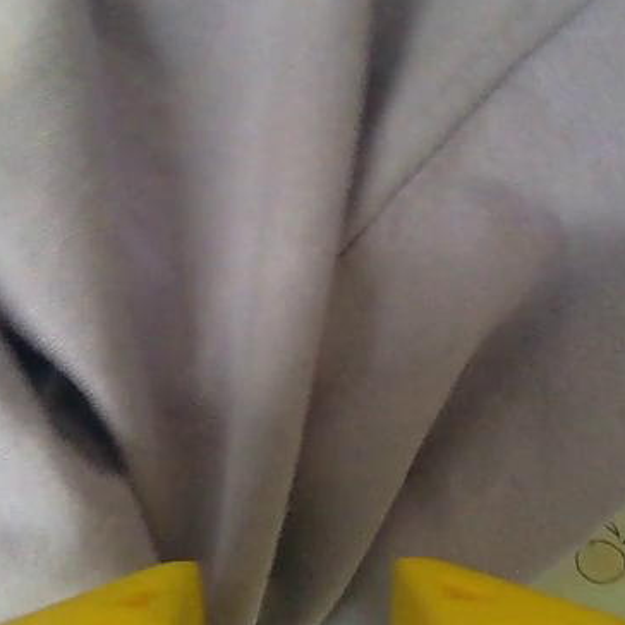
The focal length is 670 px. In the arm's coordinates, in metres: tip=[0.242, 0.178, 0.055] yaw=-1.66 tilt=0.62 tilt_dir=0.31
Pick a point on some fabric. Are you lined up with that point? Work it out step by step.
Fabric: at (294, 258)
Where the gripper would land if it went straight down: (325, 566)
Error right in the picture ≈ -0.001 m
Error up in the picture ≈ 0.048 m
Picture right, in the arm's axes = (cos(yaw), sin(yaw)) = (cos(-1.66), sin(-1.66)) = (-0.089, -0.996)
Picture up, in the arm's axes = (-sin(yaw), cos(yaw)) = (0.996, -0.089)
Move = error right × picture right + error up × picture up = -0.001 × (-0.089, -0.996) + 0.048 × (0.996, -0.089) = (0.048, -0.003) m
New position = tip + move = (0.242, 0.178) + (0.048, -0.003) = (0.290, 0.175) m
Length of the move = √(0.048² + (-0.003)²) = 0.048 m
Lined up (within 0.02 m)? 0.048 ≥ 0.02, so no
